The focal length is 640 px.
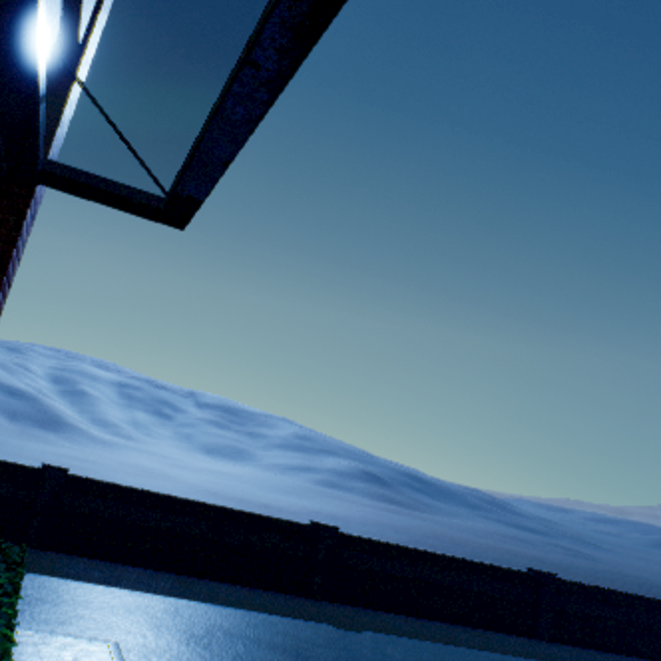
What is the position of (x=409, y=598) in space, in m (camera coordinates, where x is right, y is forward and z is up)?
(1.66, 15.31, -5.96)

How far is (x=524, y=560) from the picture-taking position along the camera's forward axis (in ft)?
108

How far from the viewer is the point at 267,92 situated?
125 inches

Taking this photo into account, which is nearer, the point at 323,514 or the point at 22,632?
the point at 22,632

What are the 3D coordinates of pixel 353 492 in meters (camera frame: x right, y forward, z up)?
(1.38, 49.49, -11.88)

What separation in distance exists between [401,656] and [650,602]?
10300mm

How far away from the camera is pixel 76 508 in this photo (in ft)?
41.3

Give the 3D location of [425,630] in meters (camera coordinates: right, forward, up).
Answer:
(1.82, 13.96, -6.04)

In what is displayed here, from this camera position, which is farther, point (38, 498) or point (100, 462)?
point (100, 462)

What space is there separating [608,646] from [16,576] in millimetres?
17063

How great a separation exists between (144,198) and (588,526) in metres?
88.6

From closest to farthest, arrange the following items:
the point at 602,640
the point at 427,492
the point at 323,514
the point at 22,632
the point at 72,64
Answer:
the point at 72,64, the point at 22,632, the point at 602,640, the point at 323,514, the point at 427,492

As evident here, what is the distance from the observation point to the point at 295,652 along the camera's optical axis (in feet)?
30.7

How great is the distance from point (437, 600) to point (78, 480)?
8581mm

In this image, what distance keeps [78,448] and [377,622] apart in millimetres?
31135

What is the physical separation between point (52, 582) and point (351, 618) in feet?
19.7

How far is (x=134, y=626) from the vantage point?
335 inches

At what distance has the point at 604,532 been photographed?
78.6 m

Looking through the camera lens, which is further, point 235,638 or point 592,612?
point 592,612

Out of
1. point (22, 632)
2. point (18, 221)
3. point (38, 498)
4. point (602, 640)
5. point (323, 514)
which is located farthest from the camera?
point (323, 514)

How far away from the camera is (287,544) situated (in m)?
14.3

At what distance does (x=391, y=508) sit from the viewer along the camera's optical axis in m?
43.8

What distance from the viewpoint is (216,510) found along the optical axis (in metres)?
13.7
